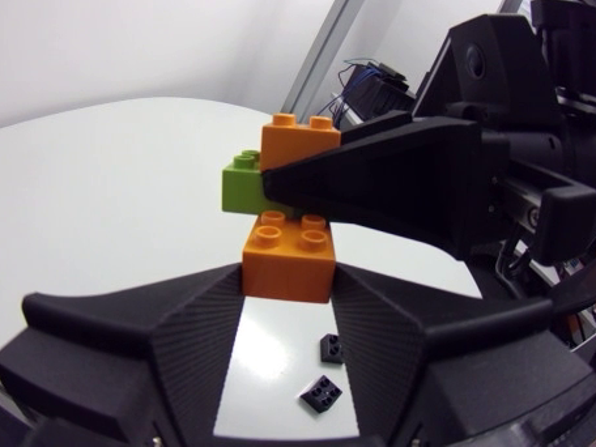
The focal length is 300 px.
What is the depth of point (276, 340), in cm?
31.6
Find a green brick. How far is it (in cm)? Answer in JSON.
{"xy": [242, 191], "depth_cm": 12.0}
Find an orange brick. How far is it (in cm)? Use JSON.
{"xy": [289, 246], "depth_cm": 9.8}
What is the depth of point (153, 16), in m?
0.524
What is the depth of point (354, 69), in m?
1.273
